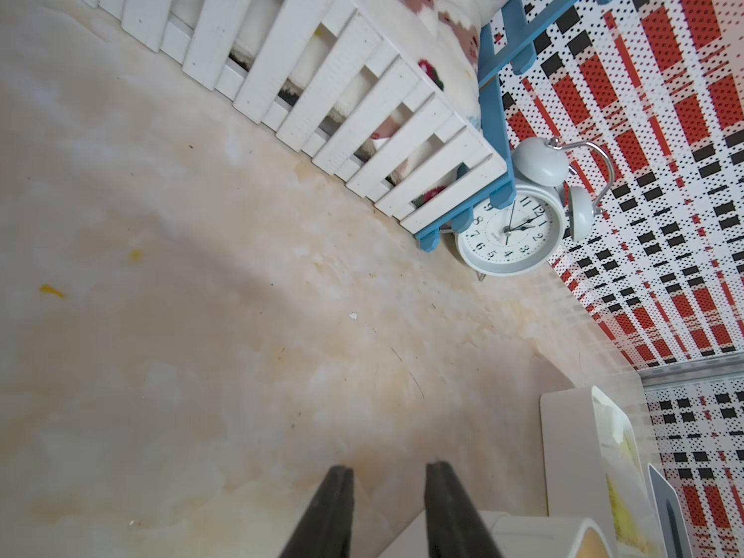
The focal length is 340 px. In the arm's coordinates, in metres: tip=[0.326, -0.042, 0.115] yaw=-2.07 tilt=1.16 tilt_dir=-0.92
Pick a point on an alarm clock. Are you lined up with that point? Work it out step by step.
Alarm clock: pixel (512, 237)
Spot straight below the gripper: (239, 491)
Offset right in the image ≈ 0.203 m
Offset up in the image ≈ 0.213 m
Image right, in the arm's axes = (cos(yaw), sin(yaw)) = (cos(-2.07), sin(-2.07)) = (-0.479, -0.878)
Image up, in the arm's axes = (-sin(yaw), cos(yaw)) = (0.878, -0.479)
Move = offset right × image right + offset up × image up = 0.203 × (-0.479, -0.878) + 0.213 × (0.878, -0.479) = (0.090, -0.280) m
Target = tip + move = (0.326, -0.042) + (0.090, -0.280) = (0.416, -0.322) m
Length of the move = √(0.090² + (-0.280)²) = 0.294 m
Lined up (within 0.02 m)? 0.294 ≥ 0.02, so no
